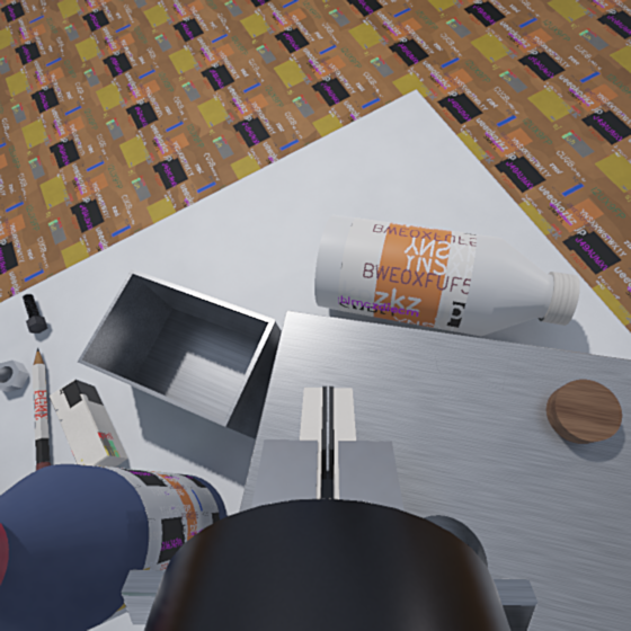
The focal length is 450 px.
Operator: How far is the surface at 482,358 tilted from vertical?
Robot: 90 deg
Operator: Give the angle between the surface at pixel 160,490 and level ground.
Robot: 90 deg
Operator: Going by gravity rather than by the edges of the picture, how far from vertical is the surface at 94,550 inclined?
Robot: 28 deg
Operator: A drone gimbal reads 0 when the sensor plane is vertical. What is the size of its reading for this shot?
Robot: 67 deg
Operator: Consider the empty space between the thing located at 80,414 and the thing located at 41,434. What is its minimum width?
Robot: 15 millimetres
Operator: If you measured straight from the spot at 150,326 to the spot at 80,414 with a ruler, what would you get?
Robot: 70 millimetres
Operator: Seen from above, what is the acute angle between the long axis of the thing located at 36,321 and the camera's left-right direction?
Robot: 61 deg
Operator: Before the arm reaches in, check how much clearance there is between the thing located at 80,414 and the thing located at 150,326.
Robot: 22 millimetres
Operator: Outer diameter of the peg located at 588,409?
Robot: 28 millimetres
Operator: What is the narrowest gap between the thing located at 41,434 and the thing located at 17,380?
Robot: 6 millimetres
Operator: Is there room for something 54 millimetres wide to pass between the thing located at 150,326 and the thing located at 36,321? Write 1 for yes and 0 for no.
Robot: 1
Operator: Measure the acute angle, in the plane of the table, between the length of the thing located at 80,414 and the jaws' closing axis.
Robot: 55 deg
